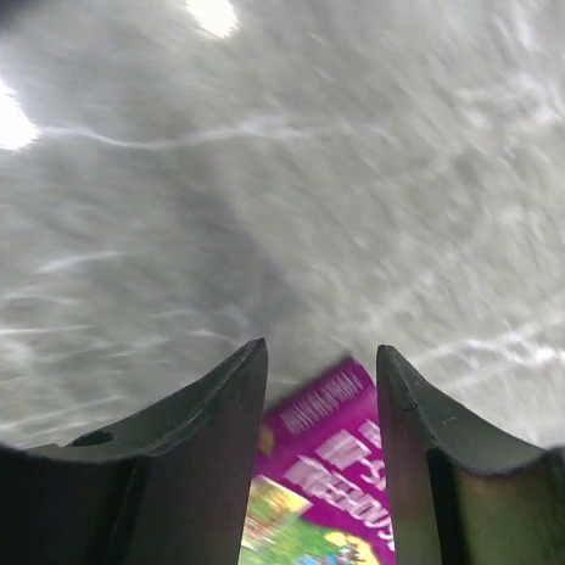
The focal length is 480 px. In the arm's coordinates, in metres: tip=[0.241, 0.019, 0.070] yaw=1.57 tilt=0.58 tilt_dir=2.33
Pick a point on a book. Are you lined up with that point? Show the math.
Book: at (318, 512)
Going straight down, the gripper lands at: (262, 272)
Offset right in the picture ≈ 0.014 m
Offset up in the picture ≈ -0.129 m
Picture right, in the arm's axes = (cos(yaw), sin(yaw)) = (cos(1.57), sin(1.57)) = (0.001, 1.000)
Picture up, in the arm's axes = (-sin(yaw), cos(yaw)) = (-1.000, 0.001)
Move = offset right × picture right + offset up × picture up = 0.014 × (0.001, 1.000) + (-0.129) × (-1.000, 0.001) = (0.129, 0.014) m
Target = tip + move = (0.241, 0.019) + (0.129, 0.014) = (0.370, 0.033) m
Distance to move = √(0.129² + 0.014²) = 0.130 m
Lined up (within 0.02 m)? 0.130 ≥ 0.02, so no
